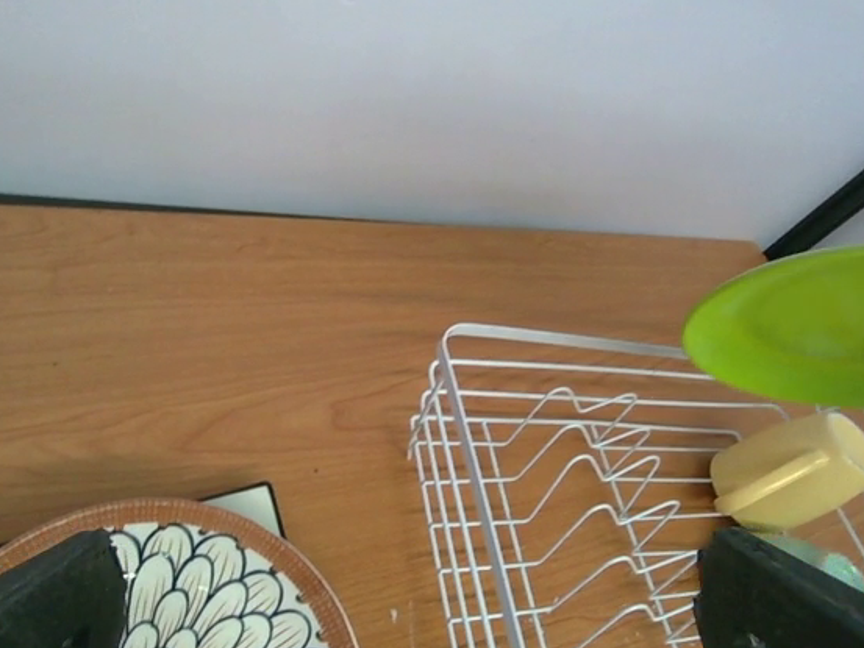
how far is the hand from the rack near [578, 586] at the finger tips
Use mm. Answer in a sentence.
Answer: The rack near [578, 586] sits 359 millimetres from the gripper's fingertips.
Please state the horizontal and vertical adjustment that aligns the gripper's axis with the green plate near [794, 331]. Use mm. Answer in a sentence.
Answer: The in-plane displacement from the gripper axis to the green plate near [794, 331] amounts to 195 millimetres to the right and 49 millimetres down.
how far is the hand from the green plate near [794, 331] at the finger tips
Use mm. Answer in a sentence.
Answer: The green plate near [794, 331] sits 290 millimetres from the gripper's fingertips.
